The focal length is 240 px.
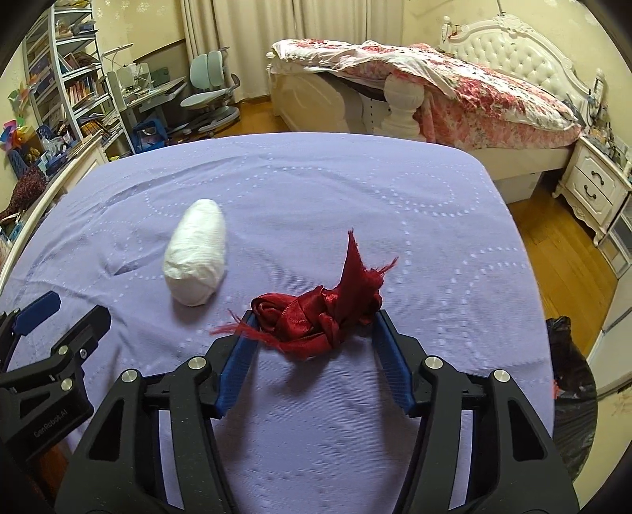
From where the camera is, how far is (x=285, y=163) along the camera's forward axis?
0.765 feet

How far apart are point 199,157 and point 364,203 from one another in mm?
224

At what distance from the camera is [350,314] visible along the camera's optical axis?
0.111m

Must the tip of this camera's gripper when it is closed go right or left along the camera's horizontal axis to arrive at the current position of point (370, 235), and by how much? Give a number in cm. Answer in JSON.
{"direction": "right", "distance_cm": 3.5}

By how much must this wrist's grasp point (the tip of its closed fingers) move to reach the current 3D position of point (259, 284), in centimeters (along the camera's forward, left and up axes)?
(1.6, 3.6, 1.9)

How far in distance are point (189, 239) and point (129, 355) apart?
91 millimetres

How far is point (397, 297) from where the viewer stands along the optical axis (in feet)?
0.433

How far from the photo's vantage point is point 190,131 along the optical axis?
185.1 cm

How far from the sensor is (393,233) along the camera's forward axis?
163mm

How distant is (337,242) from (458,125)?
2.108ft

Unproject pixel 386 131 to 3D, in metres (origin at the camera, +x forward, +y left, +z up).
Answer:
(0.509, -0.163, 0.293)

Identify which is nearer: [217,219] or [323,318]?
[323,318]

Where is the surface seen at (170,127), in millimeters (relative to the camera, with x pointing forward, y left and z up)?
(1975, 1556, 1357)

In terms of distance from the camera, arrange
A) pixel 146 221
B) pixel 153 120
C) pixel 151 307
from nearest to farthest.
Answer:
pixel 151 307 < pixel 146 221 < pixel 153 120

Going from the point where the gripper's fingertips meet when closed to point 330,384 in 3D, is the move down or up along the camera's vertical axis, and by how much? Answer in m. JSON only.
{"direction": "down", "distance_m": 0.025}

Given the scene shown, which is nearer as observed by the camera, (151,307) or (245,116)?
(151,307)

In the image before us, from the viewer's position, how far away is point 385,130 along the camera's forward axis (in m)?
0.507

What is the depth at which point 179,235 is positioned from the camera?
0.131 metres

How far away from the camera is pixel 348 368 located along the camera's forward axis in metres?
0.110

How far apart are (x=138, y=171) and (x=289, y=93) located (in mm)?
1453

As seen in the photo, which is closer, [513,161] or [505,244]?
[505,244]

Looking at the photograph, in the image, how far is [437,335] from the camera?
0.374ft

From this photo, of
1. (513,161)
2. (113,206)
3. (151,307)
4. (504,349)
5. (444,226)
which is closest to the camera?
(504,349)

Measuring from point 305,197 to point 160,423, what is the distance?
0.192 meters

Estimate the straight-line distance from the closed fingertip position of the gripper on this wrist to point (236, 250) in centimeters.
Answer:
7.9

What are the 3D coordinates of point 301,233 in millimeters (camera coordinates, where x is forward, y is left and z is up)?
(170, 11, 15)
